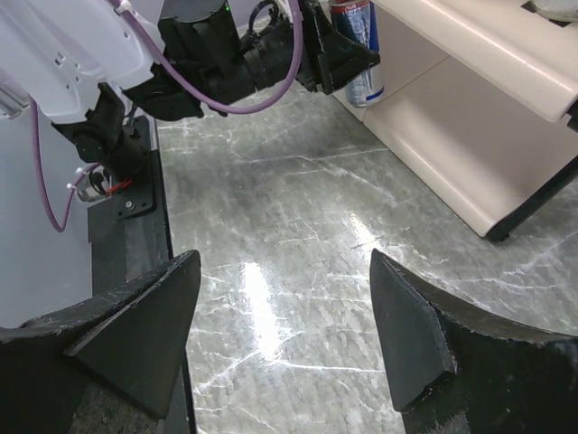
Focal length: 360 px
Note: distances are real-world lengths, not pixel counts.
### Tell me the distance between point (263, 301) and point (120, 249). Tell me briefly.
Estimated: 9.3 in.

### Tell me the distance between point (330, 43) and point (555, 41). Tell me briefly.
Estimated: 8.5 in.

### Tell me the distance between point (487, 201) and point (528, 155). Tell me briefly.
Estimated: 3.2 in.

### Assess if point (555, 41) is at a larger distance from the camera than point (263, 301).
nope

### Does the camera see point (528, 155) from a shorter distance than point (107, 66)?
nope

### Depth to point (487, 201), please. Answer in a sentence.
It's 16.2 in away.

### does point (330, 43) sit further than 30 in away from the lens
nope

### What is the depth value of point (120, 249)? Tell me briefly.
20.4 in.

